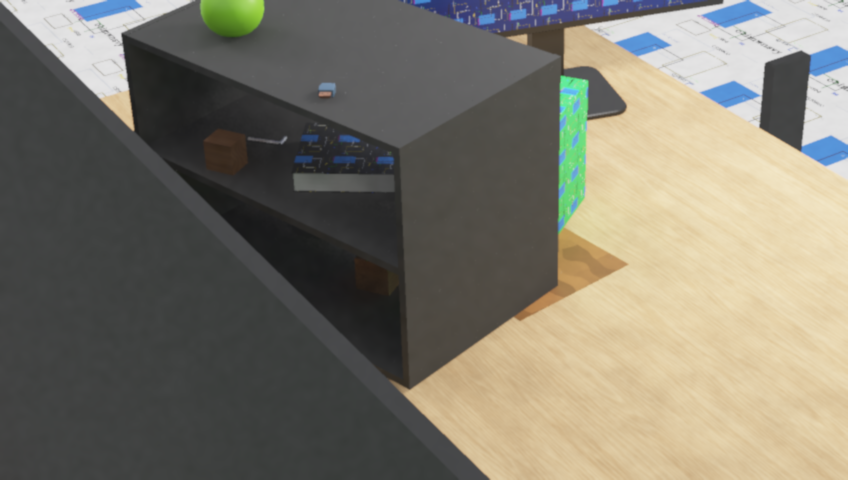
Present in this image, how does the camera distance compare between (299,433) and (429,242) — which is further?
(429,242)

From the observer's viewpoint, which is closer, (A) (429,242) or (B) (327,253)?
(A) (429,242)

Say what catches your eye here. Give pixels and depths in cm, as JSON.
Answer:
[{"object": "block", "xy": [225, 152], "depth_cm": 222.1}]

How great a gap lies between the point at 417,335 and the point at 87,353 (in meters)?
0.432

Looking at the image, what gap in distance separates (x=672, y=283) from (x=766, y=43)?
269.0cm

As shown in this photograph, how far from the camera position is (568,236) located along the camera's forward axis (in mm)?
2416

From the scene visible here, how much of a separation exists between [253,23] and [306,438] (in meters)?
0.767

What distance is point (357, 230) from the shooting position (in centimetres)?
211.1

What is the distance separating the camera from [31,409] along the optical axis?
8.463ft

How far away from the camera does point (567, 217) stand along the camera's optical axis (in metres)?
2.442

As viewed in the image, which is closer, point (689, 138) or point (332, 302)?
point (332, 302)

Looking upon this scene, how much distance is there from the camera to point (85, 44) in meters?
4.976

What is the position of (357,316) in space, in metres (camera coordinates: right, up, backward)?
(-0.088, -0.101, -2.246)

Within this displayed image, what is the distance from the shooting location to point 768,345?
2183 mm

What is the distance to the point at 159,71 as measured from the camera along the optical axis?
2284 mm

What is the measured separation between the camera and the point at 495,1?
2.640 m

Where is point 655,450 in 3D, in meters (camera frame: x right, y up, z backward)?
(0.274, -0.249, -2.013)

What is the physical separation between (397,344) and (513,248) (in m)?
0.194
